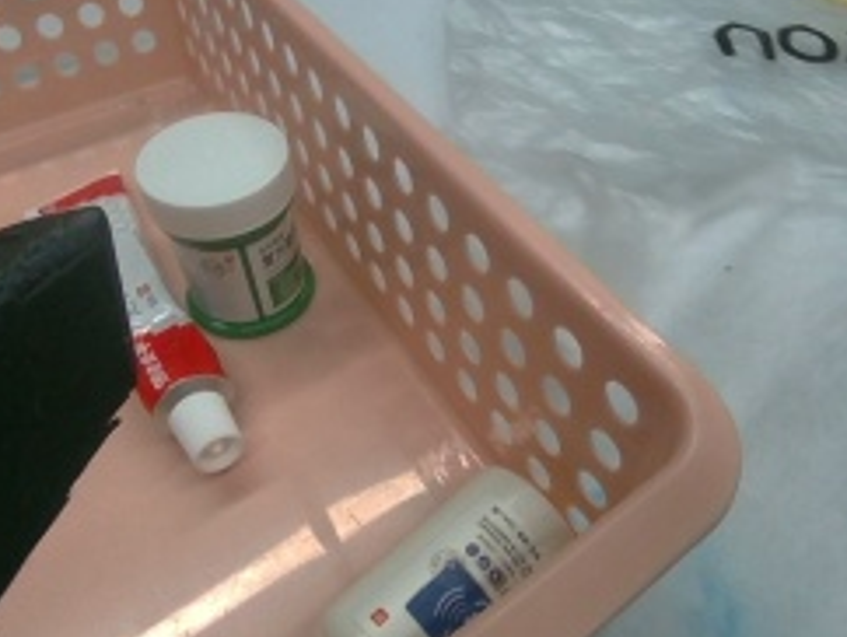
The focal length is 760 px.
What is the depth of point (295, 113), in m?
0.224
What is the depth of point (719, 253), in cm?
25.6
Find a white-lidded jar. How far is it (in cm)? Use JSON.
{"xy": [215, 173], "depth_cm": 19.7}
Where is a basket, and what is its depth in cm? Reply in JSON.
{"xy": [467, 358], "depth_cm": 18.8}
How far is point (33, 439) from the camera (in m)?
0.066
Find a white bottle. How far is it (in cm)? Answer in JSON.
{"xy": [498, 530], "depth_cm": 15.9}
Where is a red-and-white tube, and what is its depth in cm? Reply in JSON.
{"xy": [183, 386], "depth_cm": 19.5}
